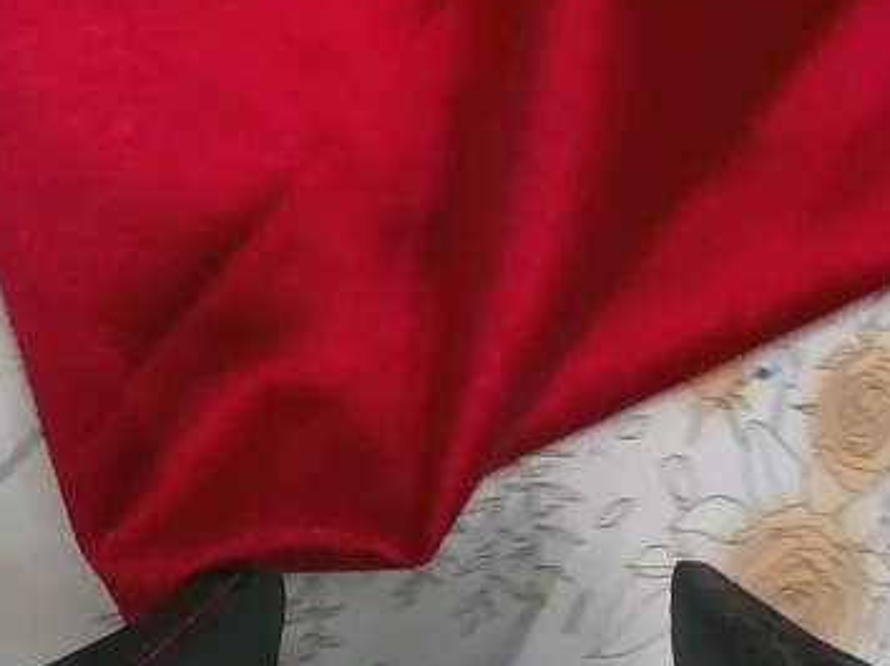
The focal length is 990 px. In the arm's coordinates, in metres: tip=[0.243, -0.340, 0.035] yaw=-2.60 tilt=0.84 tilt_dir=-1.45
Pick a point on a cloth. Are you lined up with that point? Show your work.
Cloth: at (380, 164)
Where the gripper would land, going straight down: (434, 559)
Error right in the image ≈ -0.010 m
Error up in the image ≈ 0.062 m
Image right, in the arm's axes = (cos(yaw), sin(yaw)) = (cos(-2.60), sin(-2.60)) = (-0.857, -0.516)
Image up, in the arm's axes = (-sin(yaw), cos(yaw)) = (0.516, -0.857)
Move = error right × image right + error up × image up = -0.010 × (-0.857, -0.516) + 0.062 × (0.516, -0.857) = (0.041, -0.048) m
Target = tip + move = (0.243, -0.340) + (0.041, -0.048) = (0.284, -0.388) m
Distance to move = √(0.041² + (-0.048)²) = 0.063 m
Lined up (within 0.02 m)? 0.063 ≥ 0.02, so no
